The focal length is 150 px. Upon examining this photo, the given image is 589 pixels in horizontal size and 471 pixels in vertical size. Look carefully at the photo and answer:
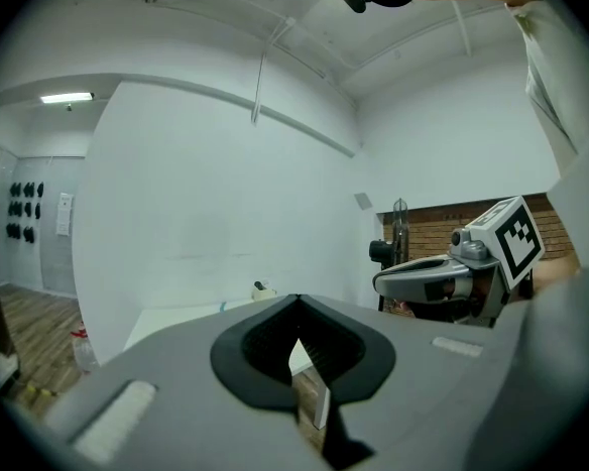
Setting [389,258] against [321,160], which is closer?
[389,258]

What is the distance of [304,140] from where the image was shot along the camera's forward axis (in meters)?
1.170

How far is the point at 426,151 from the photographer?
1099 mm

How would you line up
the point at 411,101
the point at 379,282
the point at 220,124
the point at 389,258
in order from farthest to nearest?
1. the point at 411,101
2. the point at 389,258
3. the point at 220,124
4. the point at 379,282

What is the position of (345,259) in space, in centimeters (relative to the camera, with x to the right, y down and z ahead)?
(50.6, 24.5, 147.1)

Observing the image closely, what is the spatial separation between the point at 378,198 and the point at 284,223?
1153 mm

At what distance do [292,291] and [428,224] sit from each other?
145.5 centimetres

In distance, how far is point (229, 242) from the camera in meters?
0.836

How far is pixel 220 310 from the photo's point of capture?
720 millimetres

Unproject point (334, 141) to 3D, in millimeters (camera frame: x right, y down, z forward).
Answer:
(399, -933, 1331)

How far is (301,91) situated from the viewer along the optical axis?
108.5 centimetres

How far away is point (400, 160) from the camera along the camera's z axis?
4.302 feet

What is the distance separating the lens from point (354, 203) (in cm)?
158.4

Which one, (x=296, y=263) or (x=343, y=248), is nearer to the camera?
(x=296, y=263)

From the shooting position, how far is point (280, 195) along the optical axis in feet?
3.395

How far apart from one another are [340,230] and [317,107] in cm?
125.3

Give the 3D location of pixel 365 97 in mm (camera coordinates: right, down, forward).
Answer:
(991, -1896, 1511)

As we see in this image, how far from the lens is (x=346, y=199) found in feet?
4.917

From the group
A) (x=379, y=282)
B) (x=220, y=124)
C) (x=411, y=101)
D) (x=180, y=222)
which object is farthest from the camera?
(x=411, y=101)

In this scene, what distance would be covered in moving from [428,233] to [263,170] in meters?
1.631

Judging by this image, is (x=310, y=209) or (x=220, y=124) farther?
(x=310, y=209)

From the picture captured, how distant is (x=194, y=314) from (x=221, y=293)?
0.191 meters

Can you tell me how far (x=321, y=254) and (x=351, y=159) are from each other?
1.184 m
